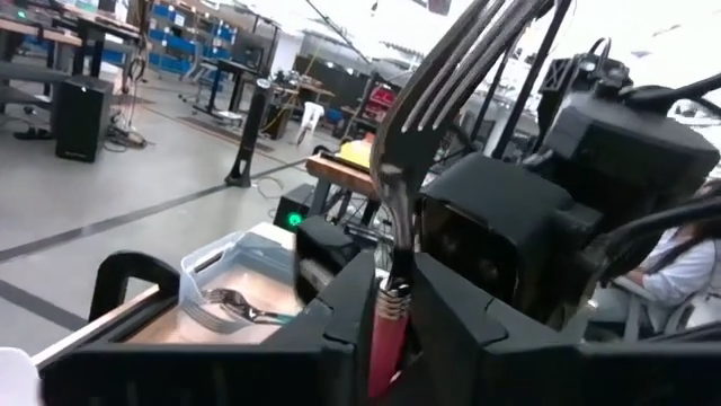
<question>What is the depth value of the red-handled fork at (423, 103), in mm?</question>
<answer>~93mm</answer>
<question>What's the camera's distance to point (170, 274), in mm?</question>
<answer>~426mm</answer>
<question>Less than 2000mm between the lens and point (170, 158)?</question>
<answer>no</answer>
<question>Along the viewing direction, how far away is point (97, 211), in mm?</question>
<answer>~2250mm</answer>
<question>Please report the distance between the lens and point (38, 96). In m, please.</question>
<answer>~3.21m</answer>
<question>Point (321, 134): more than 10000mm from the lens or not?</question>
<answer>no</answer>
